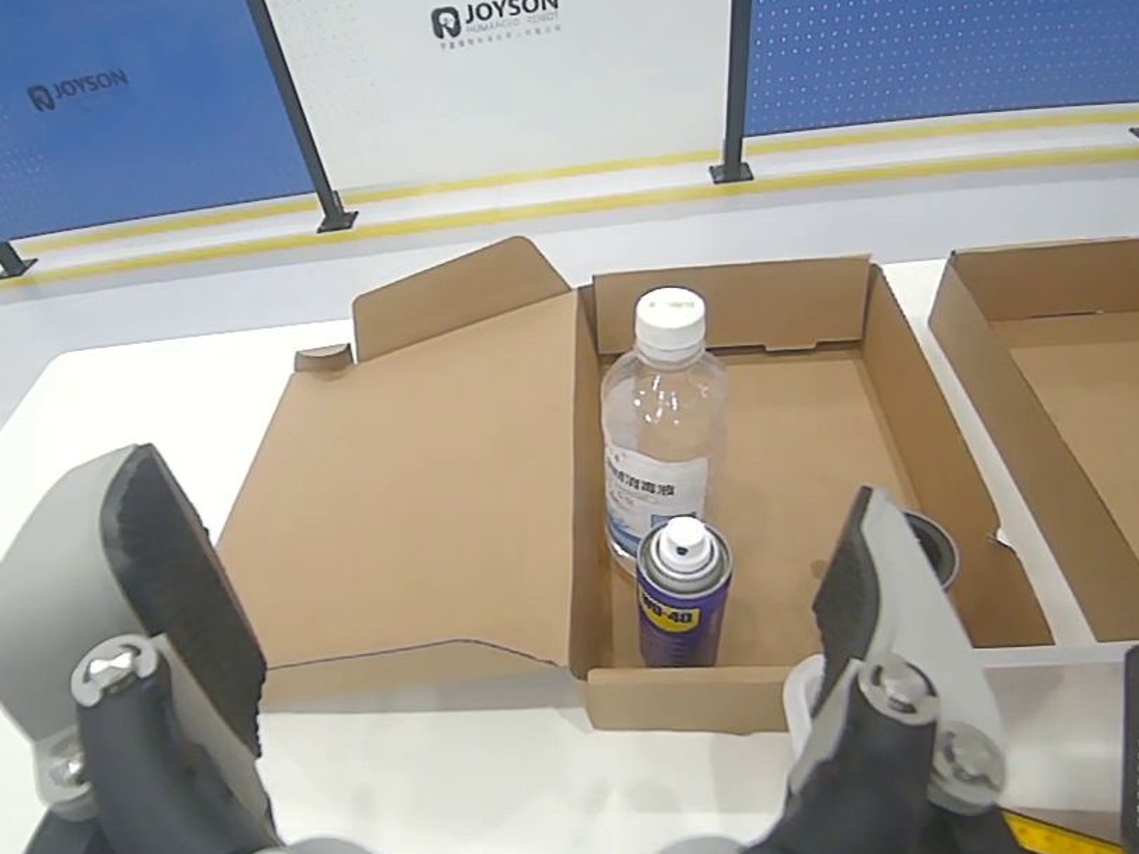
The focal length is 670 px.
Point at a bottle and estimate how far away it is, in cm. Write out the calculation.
Location: (667, 392)
Opposite edges: (603, 429), (723, 429)
Apparent size = 723 - 603 = 120 px
Actual size ≈ 5.7 cm
Distance = focal length · actual size / apparent size = 670 · 5.7 / 120 = 31.8 cm
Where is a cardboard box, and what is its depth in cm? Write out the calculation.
Location: (411, 530)
Opposite edges: (254, 463), (993, 508)
Apparent size = √((993 - 254)² + (508 - 463)²) = 740 px
Actual size ≈ 48.7 cm
Distance = focal length · actual size / apparent size = 670 · 48.7 / 740 = 44.1 cm
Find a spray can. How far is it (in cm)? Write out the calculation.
Location: (685, 561)
Opposite edges: (637, 591), (727, 591)
Apparent size = 727 - 637 = 90 px
Actual size ≈ 4.0 cm
Distance = focal length · actual size / apparent size = 670 · 4.0 / 90 = 29.8 cm
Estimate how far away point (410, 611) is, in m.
0.376
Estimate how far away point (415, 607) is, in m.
0.375
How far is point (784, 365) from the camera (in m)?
0.511
